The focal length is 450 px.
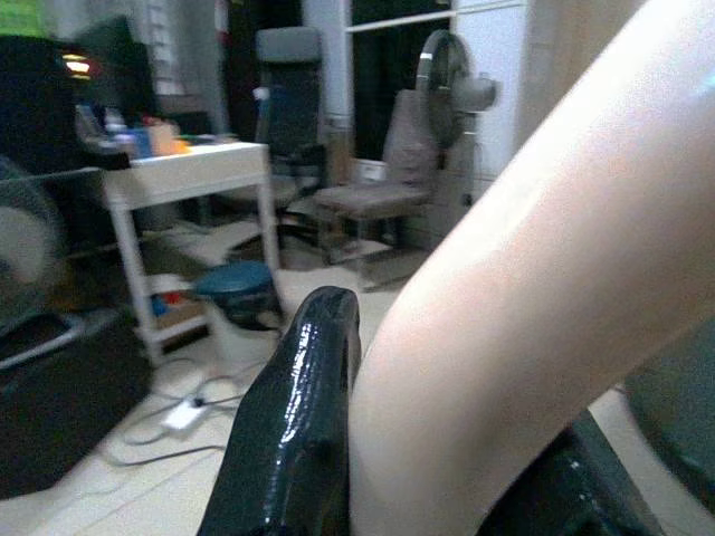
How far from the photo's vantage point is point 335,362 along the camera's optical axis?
65 millimetres

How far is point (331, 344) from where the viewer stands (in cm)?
6.8

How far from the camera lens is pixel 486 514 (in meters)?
0.06

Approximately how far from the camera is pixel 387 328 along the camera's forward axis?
0.07 metres

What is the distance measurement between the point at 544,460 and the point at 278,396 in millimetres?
35

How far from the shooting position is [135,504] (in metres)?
0.97

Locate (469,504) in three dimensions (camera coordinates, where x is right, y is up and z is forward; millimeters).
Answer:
(15, -31, 59)

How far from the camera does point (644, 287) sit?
0.184ft

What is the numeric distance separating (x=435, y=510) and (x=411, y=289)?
0.096ft

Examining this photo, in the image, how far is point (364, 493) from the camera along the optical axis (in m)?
0.06

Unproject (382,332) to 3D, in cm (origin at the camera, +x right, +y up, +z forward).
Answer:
(0.4, -1.0, 6.6)

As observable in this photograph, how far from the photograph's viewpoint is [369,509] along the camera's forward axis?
6.0 cm

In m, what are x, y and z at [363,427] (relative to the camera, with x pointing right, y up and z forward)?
(0.001, -0.022, 0.061)

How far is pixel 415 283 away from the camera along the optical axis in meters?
0.06

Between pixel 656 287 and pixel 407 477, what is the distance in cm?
3.9
